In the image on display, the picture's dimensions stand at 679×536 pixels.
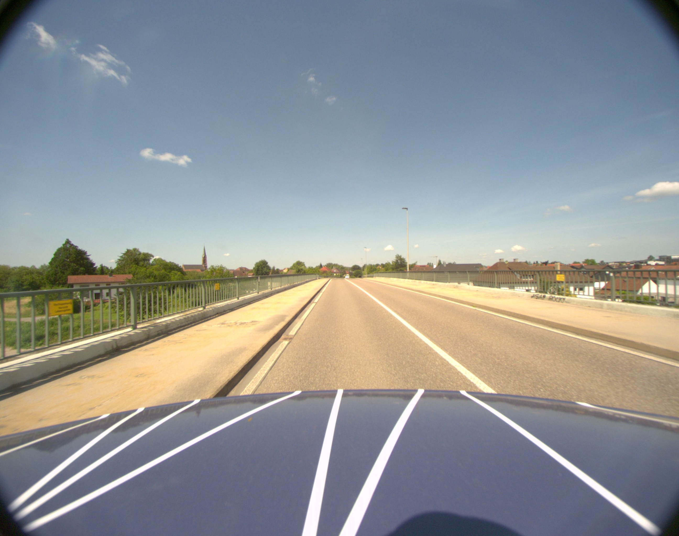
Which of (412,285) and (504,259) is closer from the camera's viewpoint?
(412,285)

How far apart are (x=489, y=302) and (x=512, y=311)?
1.86 meters

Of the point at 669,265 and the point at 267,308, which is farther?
the point at 669,265

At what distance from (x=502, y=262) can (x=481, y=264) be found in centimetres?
2037

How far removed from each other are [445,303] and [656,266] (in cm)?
9982

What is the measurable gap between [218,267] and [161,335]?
73516 millimetres

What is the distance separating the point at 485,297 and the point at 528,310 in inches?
147

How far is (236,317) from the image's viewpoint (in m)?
7.91

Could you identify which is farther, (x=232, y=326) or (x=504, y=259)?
(x=504, y=259)

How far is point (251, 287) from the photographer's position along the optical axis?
11.4 metres

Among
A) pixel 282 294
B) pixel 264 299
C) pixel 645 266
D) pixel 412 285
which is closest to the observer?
pixel 264 299

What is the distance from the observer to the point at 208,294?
24.8 ft

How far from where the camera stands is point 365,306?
1053 centimetres

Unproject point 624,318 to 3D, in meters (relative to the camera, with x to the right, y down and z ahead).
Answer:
(7.45, 1.24, 6.25)

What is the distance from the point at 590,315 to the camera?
22.1 ft

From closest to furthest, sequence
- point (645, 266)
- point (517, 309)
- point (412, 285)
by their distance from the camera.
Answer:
point (517, 309) → point (412, 285) → point (645, 266)

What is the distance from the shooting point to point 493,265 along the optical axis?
49.7m

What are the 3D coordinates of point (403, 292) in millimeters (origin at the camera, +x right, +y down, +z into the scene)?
(4303, 1491, 16383)

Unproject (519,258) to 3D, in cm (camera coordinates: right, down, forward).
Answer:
(3671, -247, 4887)

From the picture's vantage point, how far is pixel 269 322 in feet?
23.7

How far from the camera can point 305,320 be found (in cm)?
798

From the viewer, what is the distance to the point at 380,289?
19.2 meters

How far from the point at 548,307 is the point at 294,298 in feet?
35.7
